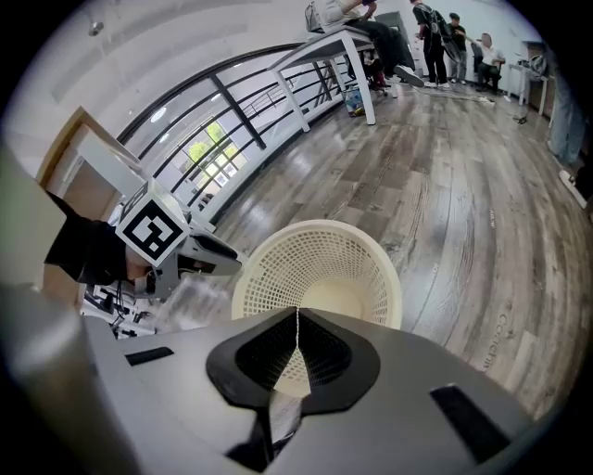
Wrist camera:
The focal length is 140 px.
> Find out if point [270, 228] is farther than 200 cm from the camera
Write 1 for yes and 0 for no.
0
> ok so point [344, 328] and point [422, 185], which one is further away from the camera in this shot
Point [422, 185], by depth.
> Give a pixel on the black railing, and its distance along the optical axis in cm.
[242, 121], 94 cm
